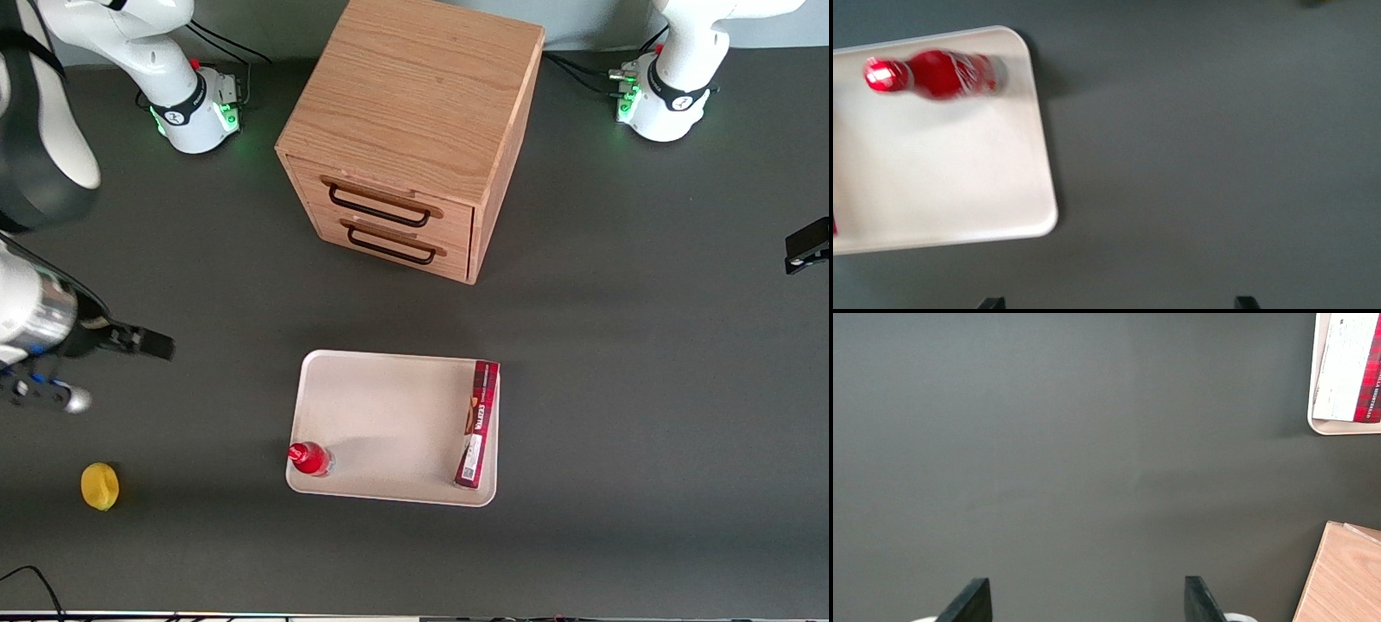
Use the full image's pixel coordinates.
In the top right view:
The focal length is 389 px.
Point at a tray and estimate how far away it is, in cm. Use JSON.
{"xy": [946, 181], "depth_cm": 51.2}
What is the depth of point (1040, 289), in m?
0.531
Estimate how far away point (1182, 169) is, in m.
0.482
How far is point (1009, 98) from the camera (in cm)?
48.4
